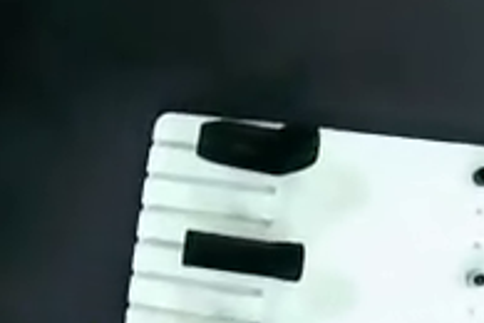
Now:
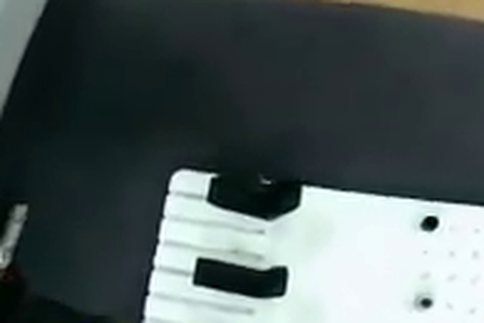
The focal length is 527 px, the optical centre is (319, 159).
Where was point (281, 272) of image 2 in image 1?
[295, 248]
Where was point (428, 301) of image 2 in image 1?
[482, 277]
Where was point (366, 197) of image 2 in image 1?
[403, 142]
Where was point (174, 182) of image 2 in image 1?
[159, 130]
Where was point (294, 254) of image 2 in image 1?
[312, 219]
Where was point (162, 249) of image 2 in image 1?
[146, 216]
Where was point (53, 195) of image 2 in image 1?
[19, 153]
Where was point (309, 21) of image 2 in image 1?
out of view
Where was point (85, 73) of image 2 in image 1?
[53, 1]
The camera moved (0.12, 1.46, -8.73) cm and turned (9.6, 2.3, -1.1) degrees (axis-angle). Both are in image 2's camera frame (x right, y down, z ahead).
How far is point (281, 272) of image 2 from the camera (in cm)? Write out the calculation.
Match in image 1: (295, 248)
Lens distortion: small
Corrected for the turn = (295, 248) rotated by (-9.6, -2.3, 1.1) degrees = (270, 342)
Shift in y = 342 − 272 = 70 px
Pixels from centre = 342 − 159 = 183 px
Depth = (focal length × move down − pixels from centre × move ahead) / shift = (527 × 1.46 − 183 × (-8.73)) / 70 = (769.42 − (-1597.59)) / 70 = 2367.01 / 70 = 33.8 cm
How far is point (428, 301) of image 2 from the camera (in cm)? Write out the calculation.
Match in image 1: (482, 277)
Lens distortion: too large to triangulate
Depth by eye ≈ 36.1 cm
